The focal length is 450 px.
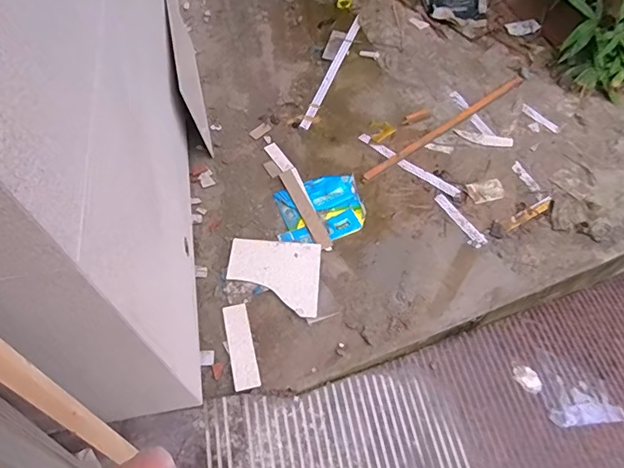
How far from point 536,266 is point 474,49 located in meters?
1.206

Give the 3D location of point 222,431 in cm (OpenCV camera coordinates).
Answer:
(-26.6, 58.2, 132.7)

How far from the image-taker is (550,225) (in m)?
1.807

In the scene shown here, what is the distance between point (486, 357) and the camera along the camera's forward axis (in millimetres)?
1674

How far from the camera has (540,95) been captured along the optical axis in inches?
85.96

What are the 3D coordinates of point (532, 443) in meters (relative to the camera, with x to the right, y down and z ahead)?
(0.712, 0.680, 1.527)

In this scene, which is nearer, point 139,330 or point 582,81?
point 139,330

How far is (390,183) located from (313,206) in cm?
34.2

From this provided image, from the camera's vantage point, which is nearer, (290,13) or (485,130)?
(485,130)

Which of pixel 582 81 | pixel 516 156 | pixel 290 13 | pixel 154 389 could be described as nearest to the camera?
pixel 154 389

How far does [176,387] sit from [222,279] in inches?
19.77

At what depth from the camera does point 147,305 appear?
97.8 cm

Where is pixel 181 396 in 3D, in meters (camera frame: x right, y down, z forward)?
(-0.373, 0.462, 1.274)

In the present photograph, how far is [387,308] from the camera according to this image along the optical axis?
159.2 centimetres

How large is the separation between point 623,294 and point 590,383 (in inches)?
20.79

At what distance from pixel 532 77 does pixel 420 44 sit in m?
0.557

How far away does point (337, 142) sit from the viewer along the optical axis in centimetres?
203.6

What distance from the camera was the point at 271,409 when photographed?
1378mm

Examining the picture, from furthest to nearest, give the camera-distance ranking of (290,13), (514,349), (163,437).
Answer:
(290,13) → (514,349) → (163,437)

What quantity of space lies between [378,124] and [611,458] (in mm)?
1508

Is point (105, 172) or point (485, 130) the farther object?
point (485, 130)

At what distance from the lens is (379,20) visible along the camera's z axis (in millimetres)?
2474

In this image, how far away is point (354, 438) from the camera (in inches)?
54.91
